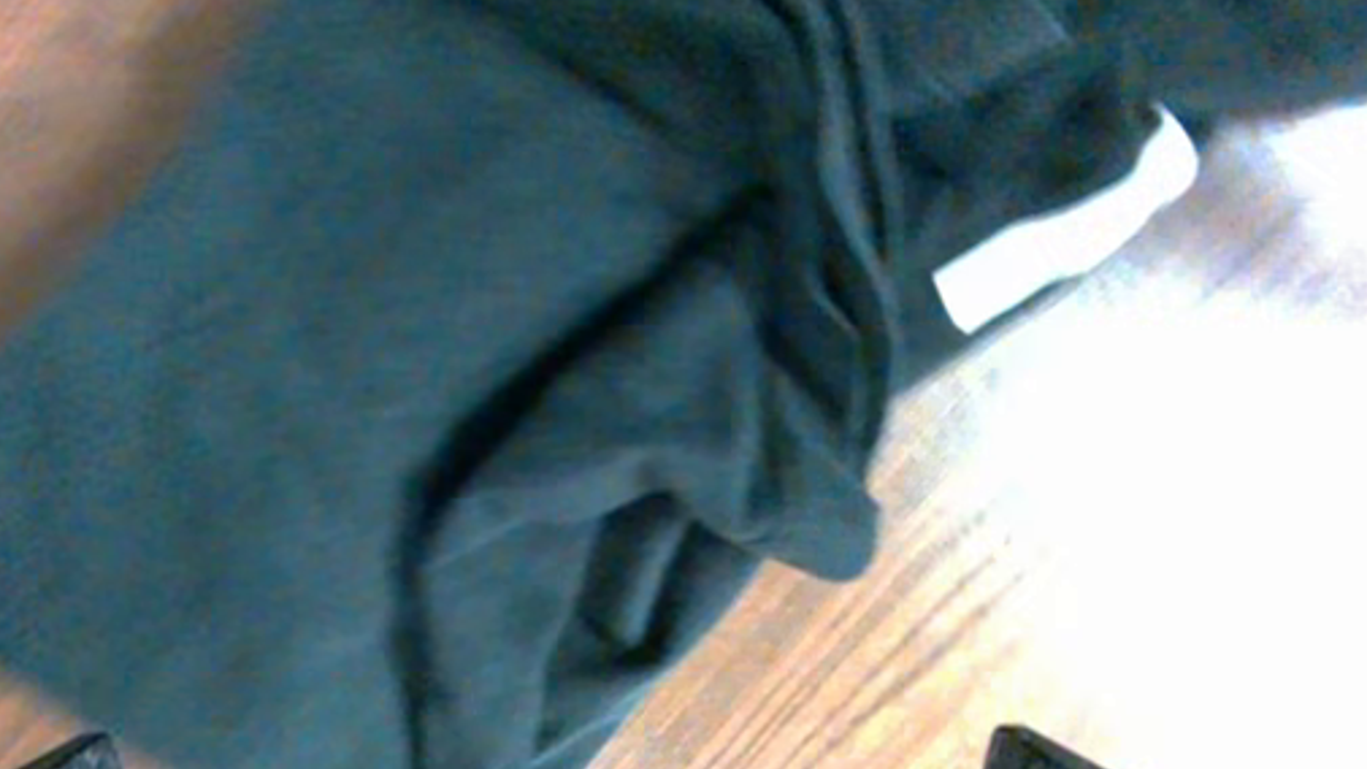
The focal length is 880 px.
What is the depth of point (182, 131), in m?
0.200
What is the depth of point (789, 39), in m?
0.165
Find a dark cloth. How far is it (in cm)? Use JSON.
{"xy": [369, 477], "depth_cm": 18.3}
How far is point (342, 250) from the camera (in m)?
0.175
